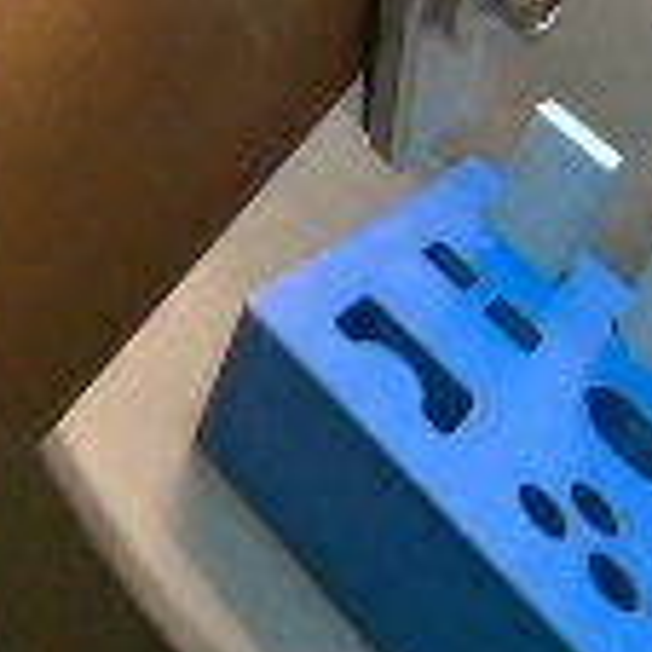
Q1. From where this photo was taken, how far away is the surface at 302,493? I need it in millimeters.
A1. 314 millimeters

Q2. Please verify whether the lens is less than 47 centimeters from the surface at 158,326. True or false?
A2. true

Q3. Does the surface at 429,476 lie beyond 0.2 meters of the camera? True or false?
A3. true

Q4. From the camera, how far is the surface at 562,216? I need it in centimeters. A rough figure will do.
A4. 43 centimeters

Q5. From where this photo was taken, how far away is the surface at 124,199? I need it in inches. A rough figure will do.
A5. 4 inches

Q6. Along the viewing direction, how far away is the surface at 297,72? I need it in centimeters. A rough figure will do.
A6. 11 centimeters

